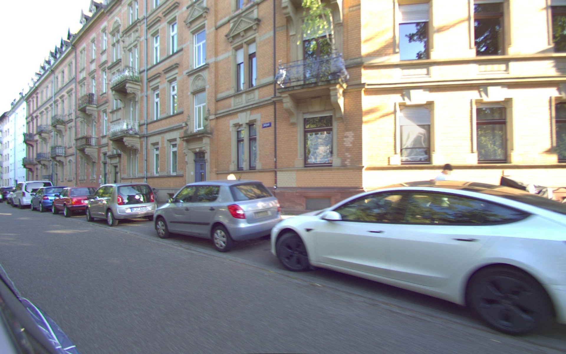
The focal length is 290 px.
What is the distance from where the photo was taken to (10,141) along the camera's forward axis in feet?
204

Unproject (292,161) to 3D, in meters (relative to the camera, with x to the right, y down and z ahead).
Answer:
(0.57, -0.57, 11.71)

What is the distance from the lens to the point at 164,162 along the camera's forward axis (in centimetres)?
1852

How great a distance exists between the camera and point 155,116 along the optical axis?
792 inches

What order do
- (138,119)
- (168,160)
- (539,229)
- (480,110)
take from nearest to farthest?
(539,229) → (480,110) → (168,160) → (138,119)

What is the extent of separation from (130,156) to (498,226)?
23661 mm

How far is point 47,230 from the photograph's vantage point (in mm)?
9675

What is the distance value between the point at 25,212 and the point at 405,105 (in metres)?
22.1

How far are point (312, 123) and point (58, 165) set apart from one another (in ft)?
116

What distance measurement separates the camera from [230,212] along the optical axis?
602 centimetres

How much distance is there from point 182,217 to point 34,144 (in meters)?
53.5

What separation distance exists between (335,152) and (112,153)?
21.0m

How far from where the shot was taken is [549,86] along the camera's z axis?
32.6 feet

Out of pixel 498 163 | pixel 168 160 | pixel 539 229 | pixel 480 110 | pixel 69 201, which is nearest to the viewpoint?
pixel 539 229

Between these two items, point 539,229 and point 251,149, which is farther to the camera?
point 251,149

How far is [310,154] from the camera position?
1170cm

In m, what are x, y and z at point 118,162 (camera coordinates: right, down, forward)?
(-12.67, -1.03, 23.27)

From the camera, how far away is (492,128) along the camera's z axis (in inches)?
417

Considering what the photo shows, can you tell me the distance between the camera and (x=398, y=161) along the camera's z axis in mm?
10440

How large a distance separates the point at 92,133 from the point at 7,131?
5675cm

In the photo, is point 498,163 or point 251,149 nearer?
point 498,163

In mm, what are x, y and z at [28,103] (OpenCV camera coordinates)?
(-42511, -11960, 49912)
